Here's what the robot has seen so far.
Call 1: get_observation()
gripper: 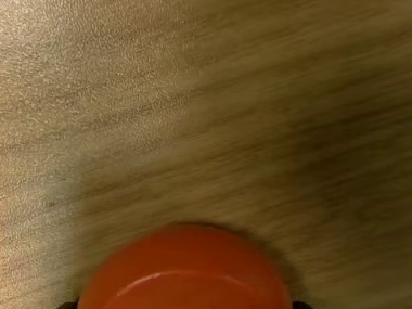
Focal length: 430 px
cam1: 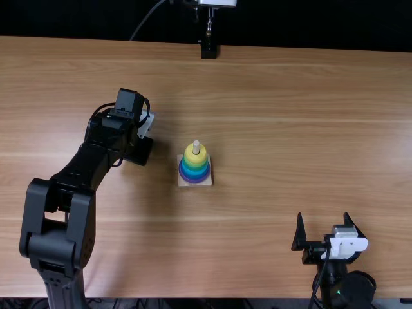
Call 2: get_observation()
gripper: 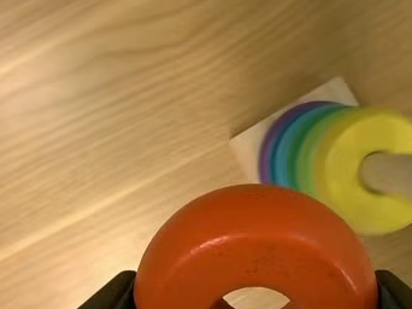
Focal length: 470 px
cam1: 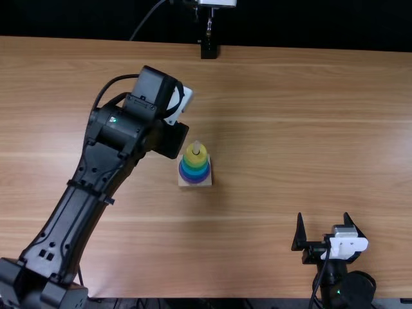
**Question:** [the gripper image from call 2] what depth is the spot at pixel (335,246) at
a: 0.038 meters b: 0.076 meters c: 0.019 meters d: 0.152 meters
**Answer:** b

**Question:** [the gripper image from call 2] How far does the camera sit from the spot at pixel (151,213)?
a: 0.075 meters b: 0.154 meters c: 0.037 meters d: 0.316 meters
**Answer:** d

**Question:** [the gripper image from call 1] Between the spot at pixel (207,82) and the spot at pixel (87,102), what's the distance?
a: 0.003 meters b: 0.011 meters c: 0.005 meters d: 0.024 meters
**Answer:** d

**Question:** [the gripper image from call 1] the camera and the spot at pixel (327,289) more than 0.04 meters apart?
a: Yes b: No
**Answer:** a

